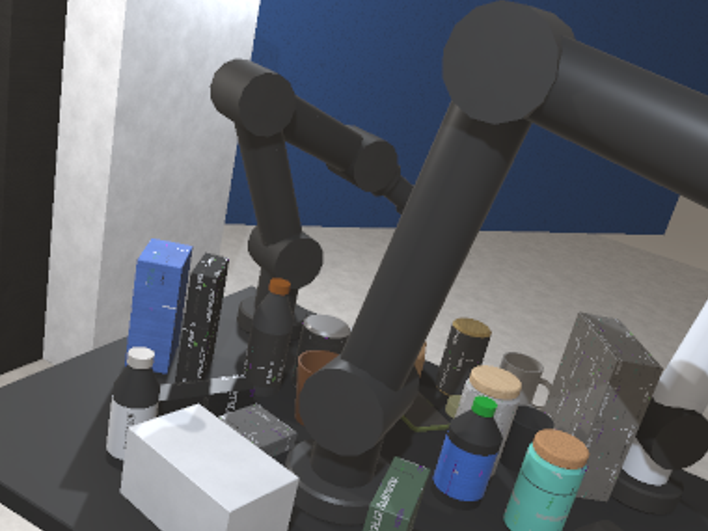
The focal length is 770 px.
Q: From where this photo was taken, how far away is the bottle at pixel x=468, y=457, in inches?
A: approx. 37.9 in
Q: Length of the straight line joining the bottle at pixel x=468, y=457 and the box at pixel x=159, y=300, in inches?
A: approx. 19.2 in
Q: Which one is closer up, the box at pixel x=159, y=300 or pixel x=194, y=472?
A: pixel x=194, y=472
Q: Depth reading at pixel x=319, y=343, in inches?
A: approx. 45.0 in
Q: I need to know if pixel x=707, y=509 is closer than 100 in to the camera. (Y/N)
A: Y
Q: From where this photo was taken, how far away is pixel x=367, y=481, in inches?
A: approx. 36.9 in
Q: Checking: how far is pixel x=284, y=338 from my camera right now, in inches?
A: approx. 44.1 in
